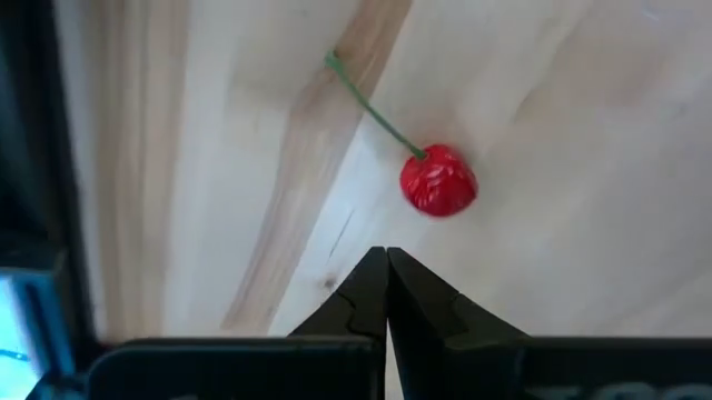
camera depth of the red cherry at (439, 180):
4.7 inches
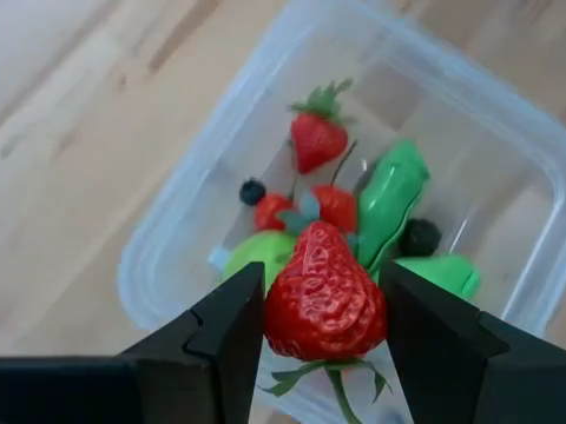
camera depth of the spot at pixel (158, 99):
9.0 inches
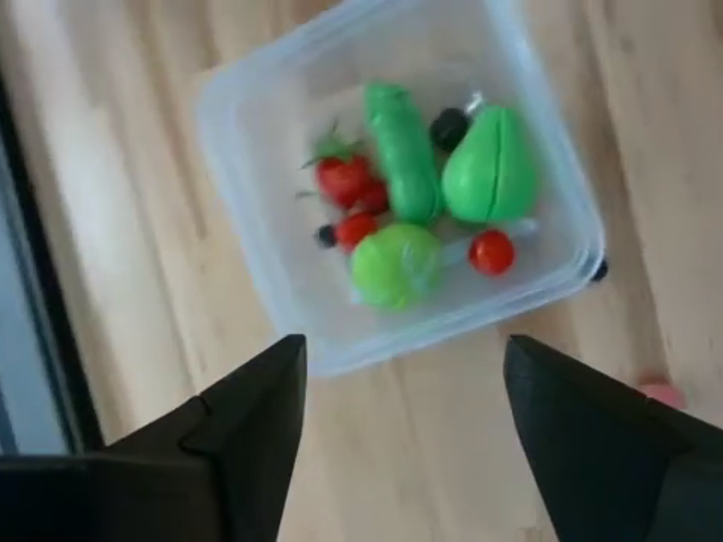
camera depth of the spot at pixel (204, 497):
2.1 inches
